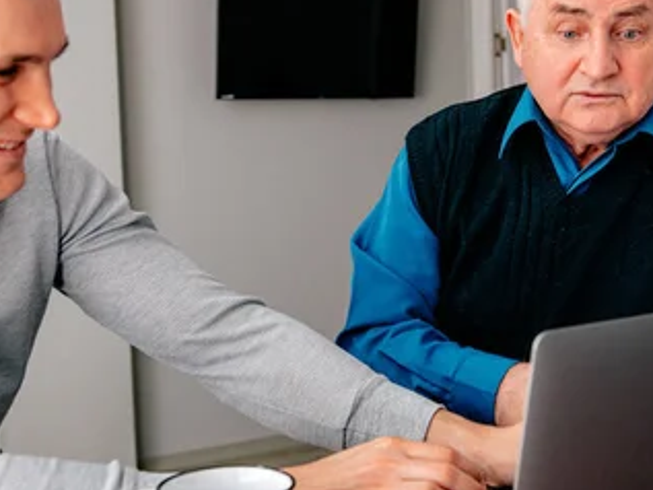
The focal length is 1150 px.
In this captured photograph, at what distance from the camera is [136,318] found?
1.30 m

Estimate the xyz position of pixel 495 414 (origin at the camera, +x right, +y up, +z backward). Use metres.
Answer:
(0.21, -0.22, -1.45)

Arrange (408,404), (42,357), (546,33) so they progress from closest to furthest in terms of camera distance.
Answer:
(408,404), (546,33), (42,357)

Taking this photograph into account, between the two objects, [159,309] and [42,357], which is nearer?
[159,309]

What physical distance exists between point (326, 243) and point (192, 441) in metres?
0.96

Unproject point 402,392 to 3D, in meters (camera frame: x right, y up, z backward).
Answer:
(0.08, -0.16, -1.21)

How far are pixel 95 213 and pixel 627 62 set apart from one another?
0.72 meters

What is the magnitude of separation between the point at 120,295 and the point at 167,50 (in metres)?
3.29

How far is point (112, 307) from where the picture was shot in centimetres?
131

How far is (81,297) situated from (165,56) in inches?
128

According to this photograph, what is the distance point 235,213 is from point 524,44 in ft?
10.1

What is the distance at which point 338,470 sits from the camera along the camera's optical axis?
40.8 inches

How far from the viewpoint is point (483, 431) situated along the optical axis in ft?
3.88

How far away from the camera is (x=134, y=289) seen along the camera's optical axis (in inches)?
51.2

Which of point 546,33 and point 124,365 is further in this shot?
point 124,365

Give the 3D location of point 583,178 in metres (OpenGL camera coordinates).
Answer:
(0.36, 0.09, -1.59)

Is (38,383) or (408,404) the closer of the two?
(408,404)

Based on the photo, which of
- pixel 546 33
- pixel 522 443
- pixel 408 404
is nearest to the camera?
pixel 522 443

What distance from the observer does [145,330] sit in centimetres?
130

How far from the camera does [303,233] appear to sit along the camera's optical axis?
4.74 m

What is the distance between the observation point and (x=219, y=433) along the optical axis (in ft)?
15.4

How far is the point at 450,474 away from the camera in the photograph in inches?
39.5

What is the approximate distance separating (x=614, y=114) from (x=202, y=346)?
65 centimetres
